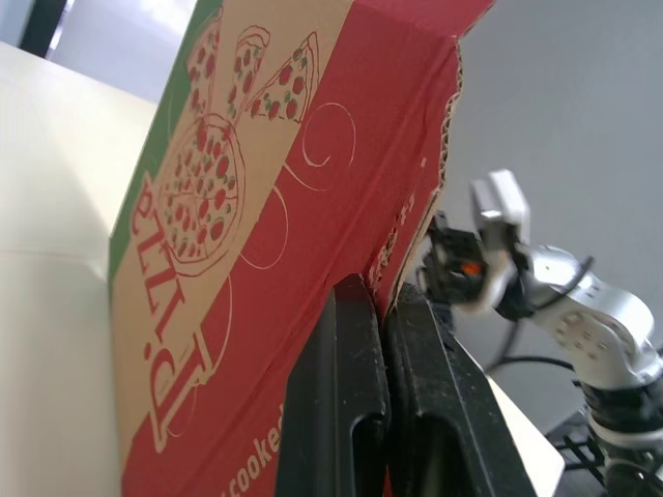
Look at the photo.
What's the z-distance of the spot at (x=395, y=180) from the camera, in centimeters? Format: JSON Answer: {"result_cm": 9.4}
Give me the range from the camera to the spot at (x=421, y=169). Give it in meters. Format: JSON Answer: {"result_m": 0.087}
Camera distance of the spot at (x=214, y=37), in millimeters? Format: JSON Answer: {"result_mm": 202}
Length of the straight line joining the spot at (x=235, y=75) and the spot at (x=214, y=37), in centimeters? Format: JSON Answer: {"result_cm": 4.2}
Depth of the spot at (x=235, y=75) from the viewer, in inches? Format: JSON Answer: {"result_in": 7.0}
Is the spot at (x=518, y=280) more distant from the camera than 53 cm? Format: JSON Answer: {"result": false}
